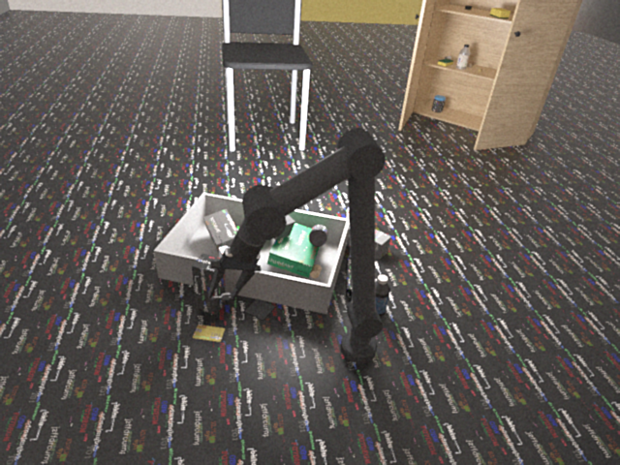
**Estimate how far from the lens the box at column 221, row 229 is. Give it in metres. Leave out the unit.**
1.69

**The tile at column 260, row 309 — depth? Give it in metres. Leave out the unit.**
1.49

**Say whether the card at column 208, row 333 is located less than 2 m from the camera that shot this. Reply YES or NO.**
YES.

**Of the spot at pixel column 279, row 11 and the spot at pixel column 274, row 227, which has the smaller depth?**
spot at pixel column 274, row 227

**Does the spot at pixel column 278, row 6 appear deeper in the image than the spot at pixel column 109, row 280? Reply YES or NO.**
YES.

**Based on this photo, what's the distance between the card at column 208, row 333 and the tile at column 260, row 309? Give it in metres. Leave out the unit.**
0.18

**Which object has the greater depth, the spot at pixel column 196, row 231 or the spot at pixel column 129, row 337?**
spot at pixel column 196, row 231

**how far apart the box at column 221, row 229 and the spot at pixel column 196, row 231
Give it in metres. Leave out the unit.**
0.17

